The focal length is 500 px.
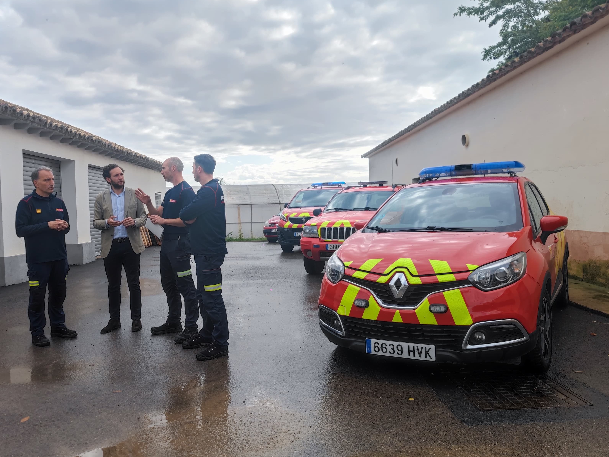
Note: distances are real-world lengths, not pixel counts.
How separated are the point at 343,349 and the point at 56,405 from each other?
251 centimetres

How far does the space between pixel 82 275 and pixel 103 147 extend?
509cm

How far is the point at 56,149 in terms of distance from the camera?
12.2 meters

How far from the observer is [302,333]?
5.57m

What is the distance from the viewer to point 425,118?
15877 mm

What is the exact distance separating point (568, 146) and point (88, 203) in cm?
1170

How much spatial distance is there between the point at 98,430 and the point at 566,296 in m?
5.85

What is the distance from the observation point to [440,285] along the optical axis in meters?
3.69

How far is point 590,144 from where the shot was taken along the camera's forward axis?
821 centimetres

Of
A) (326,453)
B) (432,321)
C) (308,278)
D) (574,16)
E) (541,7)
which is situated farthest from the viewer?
(541,7)

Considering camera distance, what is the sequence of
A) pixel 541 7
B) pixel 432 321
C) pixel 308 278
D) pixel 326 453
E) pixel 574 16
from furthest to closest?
1. pixel 541 7
2. pixel 574 16
3. pixel 308 278
4. pixel 432 321
5. pixel 326 453

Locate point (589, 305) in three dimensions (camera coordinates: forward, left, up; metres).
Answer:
(6.63, -3.69, -0.99)

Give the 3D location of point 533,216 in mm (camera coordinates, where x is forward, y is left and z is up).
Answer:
(4795, -2153, 110)

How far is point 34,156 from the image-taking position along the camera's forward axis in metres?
11.5

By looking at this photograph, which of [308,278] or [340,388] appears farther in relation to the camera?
[308,278]

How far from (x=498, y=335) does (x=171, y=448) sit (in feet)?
7.69

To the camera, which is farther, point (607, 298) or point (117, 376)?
point (607, 298)

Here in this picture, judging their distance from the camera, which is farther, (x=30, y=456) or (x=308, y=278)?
(x=308, y=278)

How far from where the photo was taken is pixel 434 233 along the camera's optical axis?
14.5 feet

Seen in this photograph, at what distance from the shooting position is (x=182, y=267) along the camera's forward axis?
5.26 m

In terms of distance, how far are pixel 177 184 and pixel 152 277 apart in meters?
5.36

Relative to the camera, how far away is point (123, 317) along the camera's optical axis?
6.52 metres

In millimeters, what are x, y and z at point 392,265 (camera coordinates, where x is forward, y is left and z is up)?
(3905, -678, -287)
